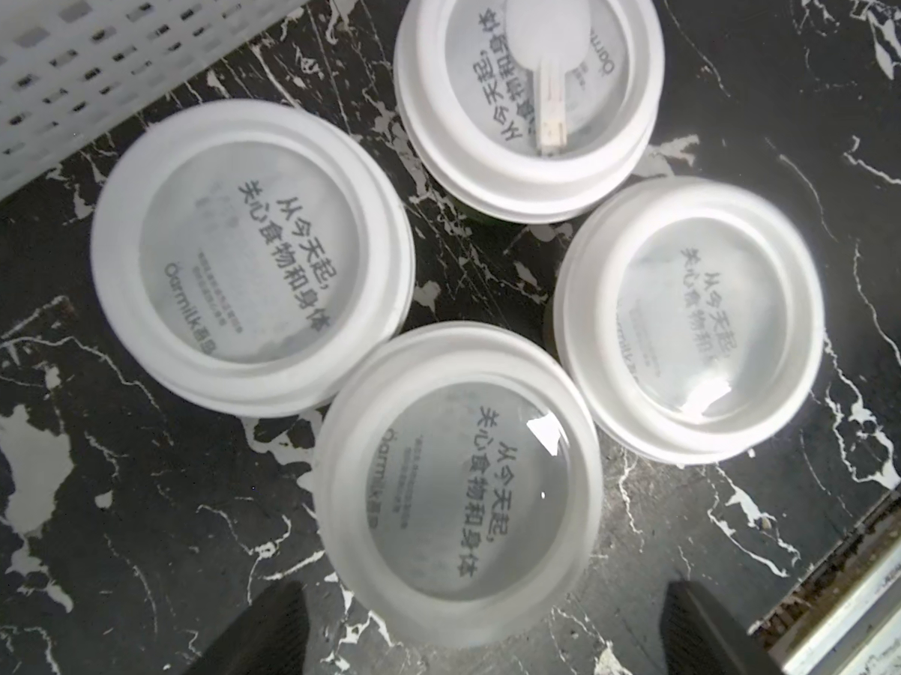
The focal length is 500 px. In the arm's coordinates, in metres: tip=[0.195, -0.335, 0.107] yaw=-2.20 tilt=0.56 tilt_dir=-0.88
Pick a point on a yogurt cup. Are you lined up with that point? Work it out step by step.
Yogurt cup: at (252, 246)
Going straight down, the gripper lands at: (473, 560)
Gap right in the image ≈ -0.053 m
Gap up in the image ≈ 0.070 m
Image right, in the arm's axes = (cos(yaw), sin(yaw)) = (cos(-2.20), sin(-2.20)) = (-0.589, -0.808)
Image up, in the arm's axes = (-sin(yaw), cos(yaw)) = (0.808, -0.589)
Move = gap right * image right + gap up * image up = -0.053 * (-0.589, -0.808) + 0.070 * (0.808, -0.589) = (0.088, 0.002) m
Target = tip + move = (0.195, -0.335) + (0.088, 0.002) = (0.283, -0.333) m
Distance to move = sqrt(0.088^2 + 0.002^2) = 0.088 m
Lined up (within 0.02 m)? 0.088 >= 0.02, so no
